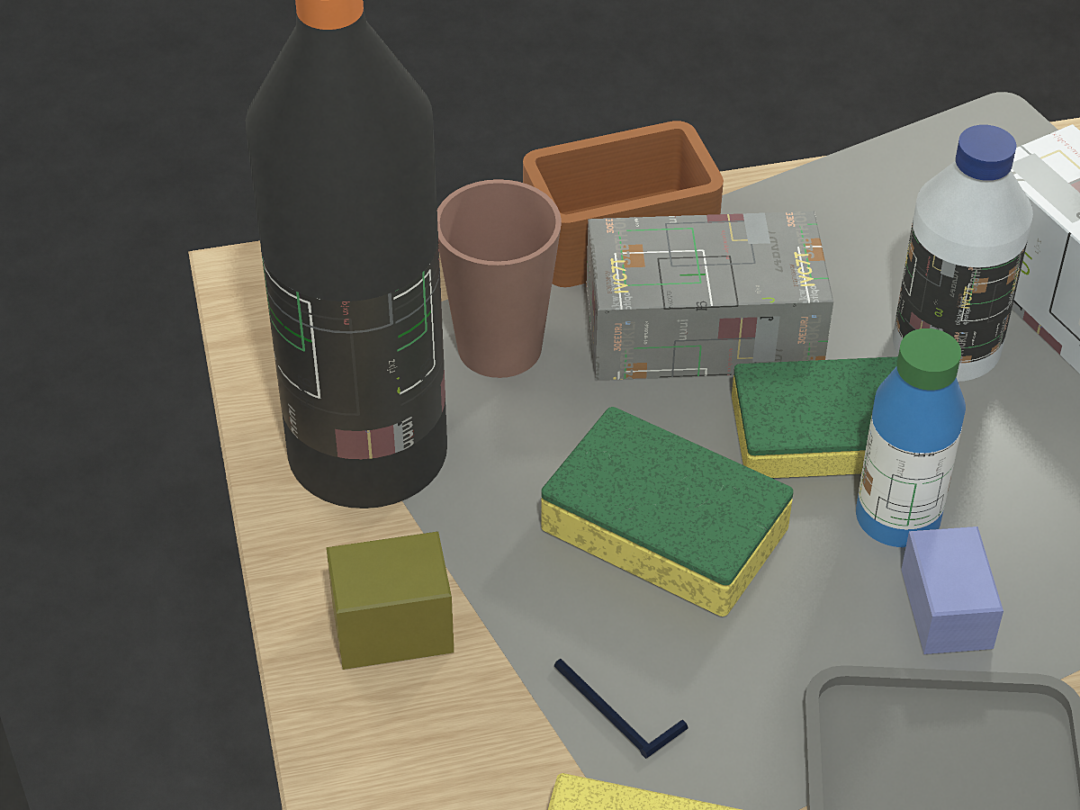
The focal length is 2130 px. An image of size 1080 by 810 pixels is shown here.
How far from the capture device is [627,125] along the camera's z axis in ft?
8.561

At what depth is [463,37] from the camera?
272.8cm

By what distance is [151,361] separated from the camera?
2.334m

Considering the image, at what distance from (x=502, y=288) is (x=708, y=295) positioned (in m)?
0.116

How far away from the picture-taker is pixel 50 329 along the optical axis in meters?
2.367

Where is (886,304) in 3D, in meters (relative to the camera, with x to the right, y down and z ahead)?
(0.203, -0.059, 1.249)

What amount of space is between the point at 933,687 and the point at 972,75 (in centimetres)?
174.7

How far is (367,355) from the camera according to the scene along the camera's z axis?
1.057m

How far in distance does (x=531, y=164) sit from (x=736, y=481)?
0.255 metres

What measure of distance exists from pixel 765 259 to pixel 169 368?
1254 mm

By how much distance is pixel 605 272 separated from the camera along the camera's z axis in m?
1.184

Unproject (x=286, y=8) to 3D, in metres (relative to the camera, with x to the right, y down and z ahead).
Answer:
(-0.329, -0.515, 2.768)

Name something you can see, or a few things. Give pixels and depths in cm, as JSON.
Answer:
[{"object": "bottle", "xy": [912, 440], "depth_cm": 106.4}, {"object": "block", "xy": [951, 590], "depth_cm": 106.2}]

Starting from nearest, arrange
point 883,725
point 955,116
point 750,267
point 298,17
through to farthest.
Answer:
point 298,17
point 883,725
point 750,267
point 955,116

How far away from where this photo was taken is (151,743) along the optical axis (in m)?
1.995

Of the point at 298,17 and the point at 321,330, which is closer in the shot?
the point at 298,17

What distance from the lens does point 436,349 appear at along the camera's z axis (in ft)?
3.592

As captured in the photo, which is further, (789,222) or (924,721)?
(789,222)
